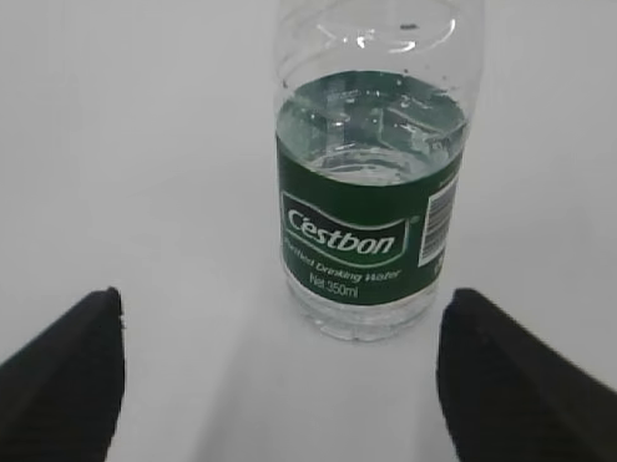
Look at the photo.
I'm trying to figure out how much farther back the surface at (213,445) is than the surface at (345,87). Any idea (inches)? 1.3 inches.
I'm trying to figure out how much farther back the surface at (539,65) is than the surface at (196,351). Any idea (inches)? 5.4 inches.
I'm trying to figure out how much farther back the surface at (613,259) is than the surface at (89,321). Any idea (inches)? 6.0 inches.
Checking: how far is the surface at (249,441) from my camera right now (inches)? 7.9 inches.
What is the distance between the surface at (613,259) and the surface at (196,351), measured point to point (inches)? 6.6 inches.
distance from the surface at (249,441) to the surface at (213,445) (inches)? 0.5 inches.
